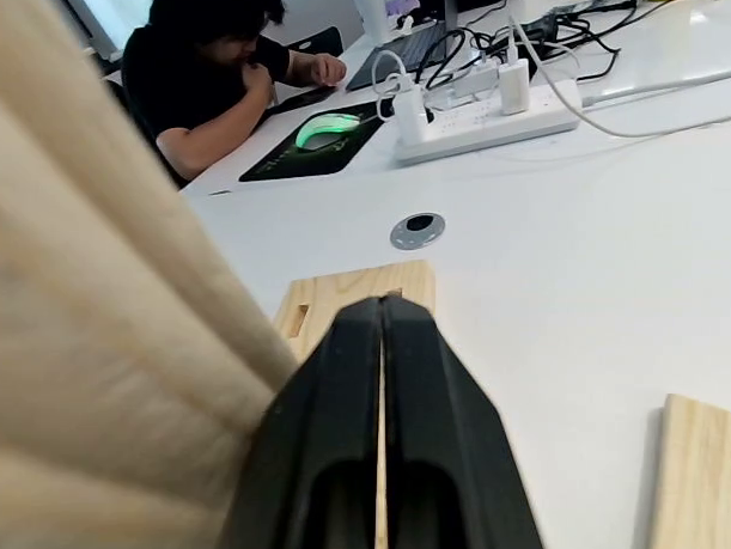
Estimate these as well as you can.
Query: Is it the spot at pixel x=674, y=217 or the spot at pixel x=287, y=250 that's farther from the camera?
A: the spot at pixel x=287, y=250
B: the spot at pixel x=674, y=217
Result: A
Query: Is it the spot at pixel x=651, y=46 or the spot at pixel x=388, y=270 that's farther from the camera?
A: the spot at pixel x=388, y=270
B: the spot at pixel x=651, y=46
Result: B
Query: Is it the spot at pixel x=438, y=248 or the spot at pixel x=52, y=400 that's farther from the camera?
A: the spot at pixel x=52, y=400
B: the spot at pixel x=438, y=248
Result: B
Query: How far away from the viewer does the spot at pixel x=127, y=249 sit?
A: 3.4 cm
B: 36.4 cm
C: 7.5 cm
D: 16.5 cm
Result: C
